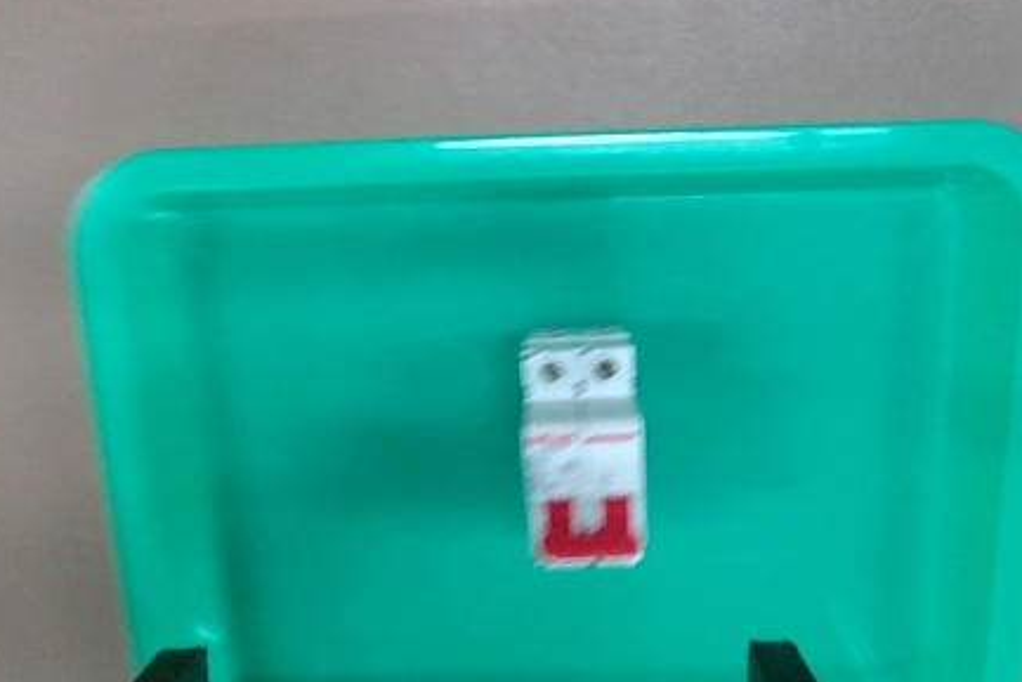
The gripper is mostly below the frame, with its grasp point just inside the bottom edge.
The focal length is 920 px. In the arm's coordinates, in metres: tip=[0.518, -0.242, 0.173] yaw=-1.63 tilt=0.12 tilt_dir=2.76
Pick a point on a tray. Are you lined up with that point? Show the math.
Tray: pixel (298, 371)
Spot straight below the gripper: (515, 423)
Offset right in the image ~ -0.084 m
Offset up in the image ~ 0.002 m
Image right, in the arm's axes = (cos(yaw), sin(yaw)) = (cos(-1.63), sin(-1.63)) = (-0.059, -0.998)
Image up, in the arm's axes = (-sin(yaw), cos(yaw)) = (0.998, -0.059)
Move = offset right * image right + offset up * image up = -0.084 * (-0.059, -0.998) + 0.002 * (0.998, -0.059) = (0.007, 0.084) m
Target = tip + move = (0.518, -0.242) + (0.007, 0.084) = (0.525, -0.158) m
Distance to move = sqrt(0.007**2 + 0.084**2) = 0.084 m
Lined up (within 0.02 m)? 0.084 >= 0.02, so no
